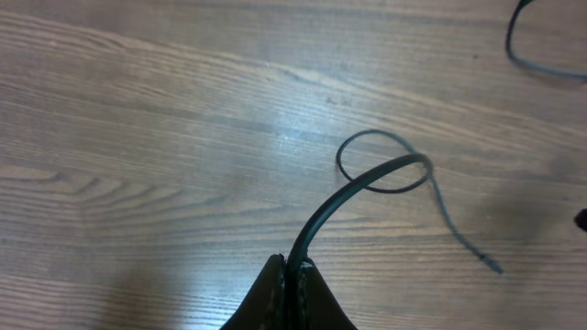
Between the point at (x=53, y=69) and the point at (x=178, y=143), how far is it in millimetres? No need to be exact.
roughly 153 mm
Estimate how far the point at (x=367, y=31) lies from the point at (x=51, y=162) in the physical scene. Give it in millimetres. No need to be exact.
roughly 392 mm
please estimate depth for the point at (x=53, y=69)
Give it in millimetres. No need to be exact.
roughly 321 mm
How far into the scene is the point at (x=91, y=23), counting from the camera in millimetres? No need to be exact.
roughly 323 mm
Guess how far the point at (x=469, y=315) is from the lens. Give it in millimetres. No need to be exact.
roughly 394 mm
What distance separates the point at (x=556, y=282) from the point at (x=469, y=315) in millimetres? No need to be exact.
roughly 135 mm
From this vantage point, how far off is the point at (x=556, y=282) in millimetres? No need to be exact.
roughly 408 mm
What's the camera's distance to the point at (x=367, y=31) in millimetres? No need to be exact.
roughly 361 mm
